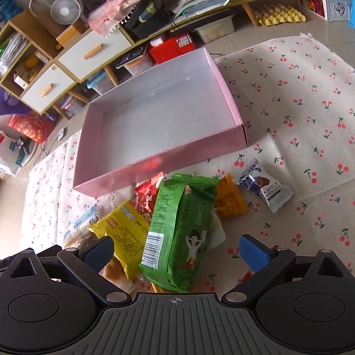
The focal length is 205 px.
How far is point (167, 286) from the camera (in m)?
0.167
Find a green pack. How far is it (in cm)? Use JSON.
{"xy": [179, 232], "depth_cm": 16.6}
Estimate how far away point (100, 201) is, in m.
0.300
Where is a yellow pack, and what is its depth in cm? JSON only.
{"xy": [124, 232], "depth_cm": 21.6}
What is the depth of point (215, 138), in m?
0.219
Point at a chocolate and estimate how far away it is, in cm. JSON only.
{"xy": [267, 188], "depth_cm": 19.2}
